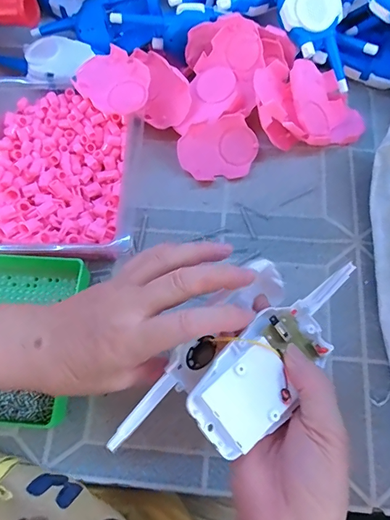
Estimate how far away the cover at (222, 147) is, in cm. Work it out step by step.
Endpoints: (176, 147), (259, 147)
True size ≈ 9.1 cm
Size in pixels = 259 - 176 = 83 px
Focal length ≈ 380 px
Distance = focal length · true size / size in pixels = 380 · 9.1 / 83 = 41.7 cm
